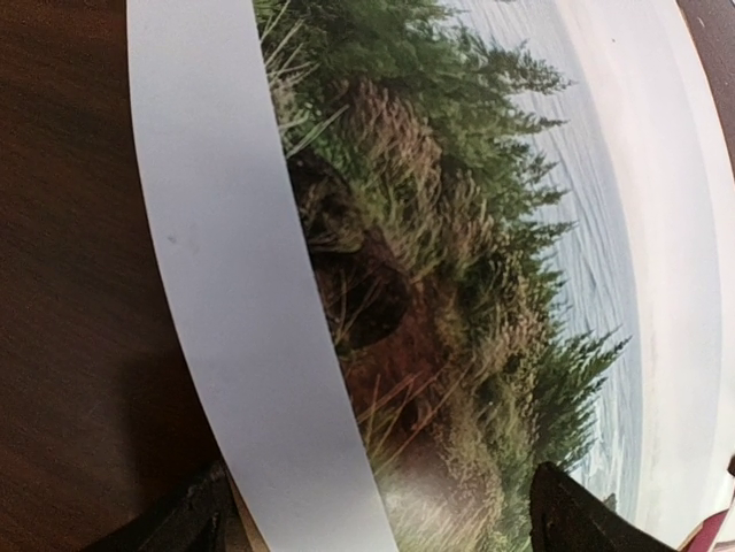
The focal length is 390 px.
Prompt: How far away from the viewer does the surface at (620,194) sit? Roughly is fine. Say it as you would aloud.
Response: thirteen centimetres

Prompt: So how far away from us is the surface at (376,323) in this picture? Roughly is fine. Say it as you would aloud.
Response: ten centimetres

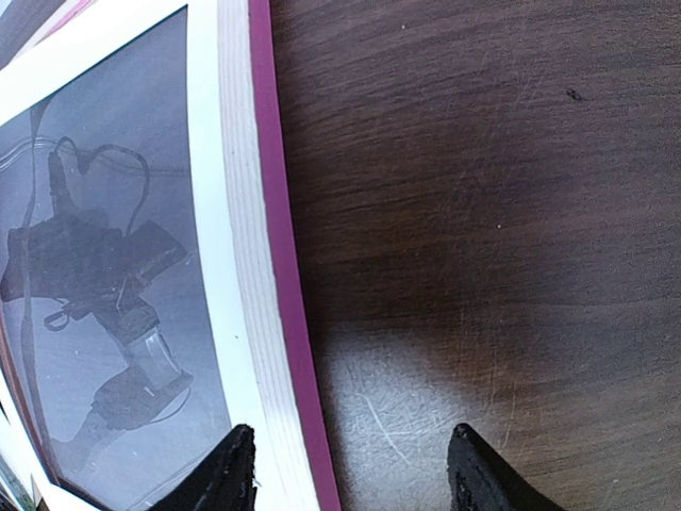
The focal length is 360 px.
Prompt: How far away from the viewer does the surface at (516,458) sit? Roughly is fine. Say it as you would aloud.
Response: eleven centimetres

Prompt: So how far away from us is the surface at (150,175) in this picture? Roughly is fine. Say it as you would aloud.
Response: fifteen centimetres

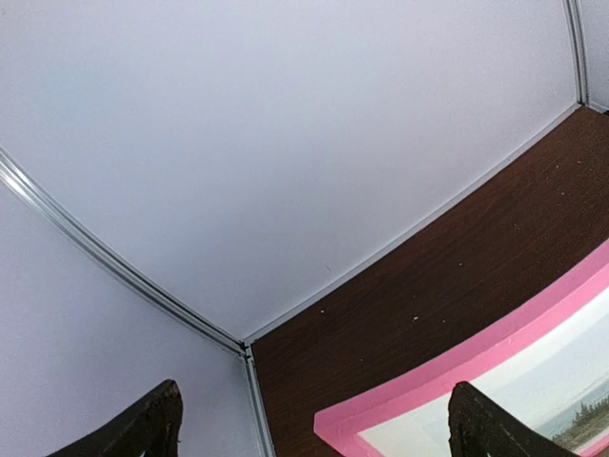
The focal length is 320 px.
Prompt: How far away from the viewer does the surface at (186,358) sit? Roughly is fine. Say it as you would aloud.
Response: fifty-nine centimetres

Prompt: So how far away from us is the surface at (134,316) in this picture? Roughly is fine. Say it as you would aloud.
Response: fifty-three centimetres

